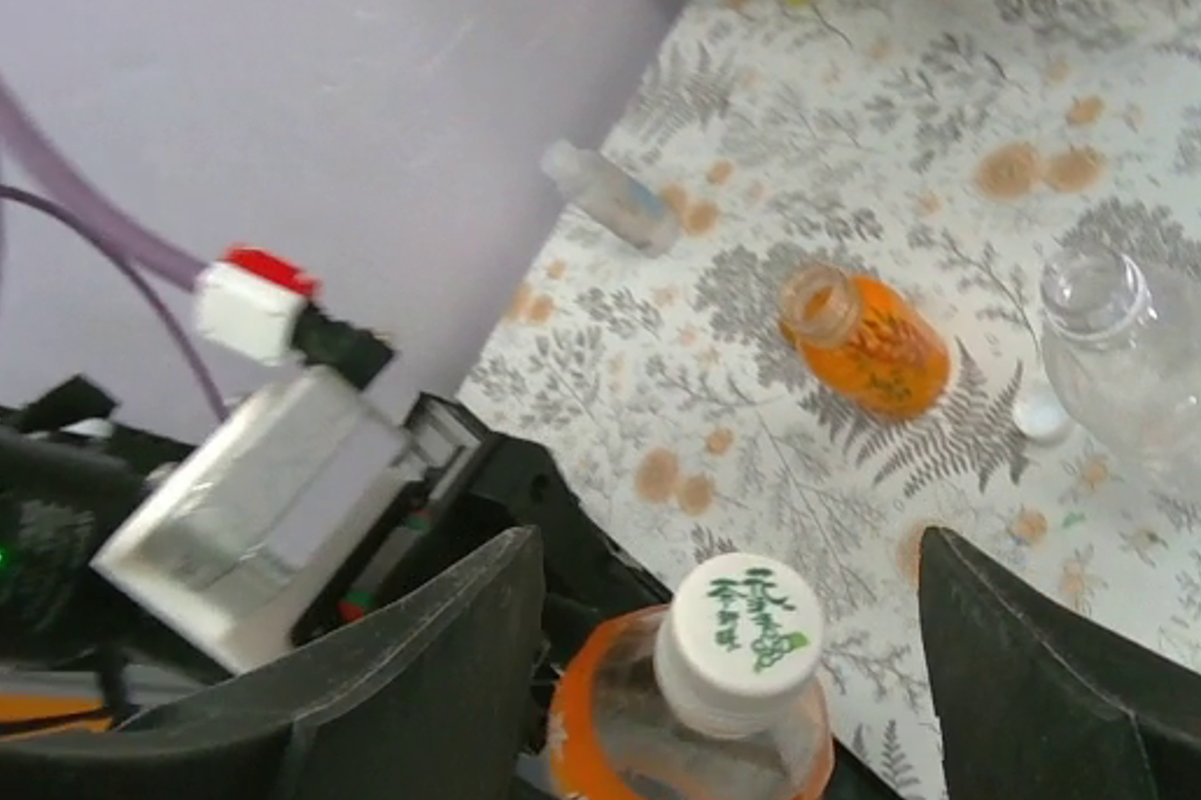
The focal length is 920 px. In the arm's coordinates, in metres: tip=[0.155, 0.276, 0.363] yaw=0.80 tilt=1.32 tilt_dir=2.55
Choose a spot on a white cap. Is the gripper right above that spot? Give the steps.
White cap: pixel (740, 644)
Where the gripper would land: (1180, 716)
Gap right in the picture ≈ -0.013 m
Gap up in the picture ≈ -0.011 m, ignoring height (the point only appears above the landing spot because of the viewpoint)
Picture right, in the arm's axes = (cos(yaw), sin(yaw)) = (cos(0.80), sin(0.80)) = (0.697, 0.717)
Picture up, in the arm's axes = (-sin(yaw), cos(yaw)) = (-0.717, 0.697)
Move = gap right × picture right + gap up × picture up = -0.013 × (0.697, 0.717) + (-0.011) × (-0.717, 0.697) = (-0.001, -0.017) m
Goal = tip + move = (0.155, 0.276) + (-0.001, -0.017) = (0.154, 0.259) m
Distance to move = √((-0.001)² + (-0.017)²) = 0.017 m
Lined up (within 0.02 m)? 0.017 < 0.02, so yes
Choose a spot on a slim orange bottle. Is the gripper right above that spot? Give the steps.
Slim orange bottle: pixel (864, 341)
Where the gripper would land: (1180, 716)
Gap right in the picture ≈ -0.105 m
Gap up in the picture ≈ 0.185 m
Picture right, in the arm's axes = (cos(yaw), sin(yaw)) = (cos(0.80), sin(0.80)) = (0.697, 0.717)
Picture up, in the arm's axes = (-sin(yaw), cos(yaw)) = (-0.717, 0.697)
Move = gap right × picture right + gap up × picture up = -0.105 × (0.697, 0.717) + 0.185 × (-0.717, 0.697) = (-0.206, 0.054) m
Goal = tip + move = (0.155, 0.276) + (-0.206, 0.054) = (-0.051, 0.330) m
Distance to move = √((-0.206)² + 0.054²) = 0.213 m
Lined up (within 0.02 m)? 0.213 ≥ 0.02, so no
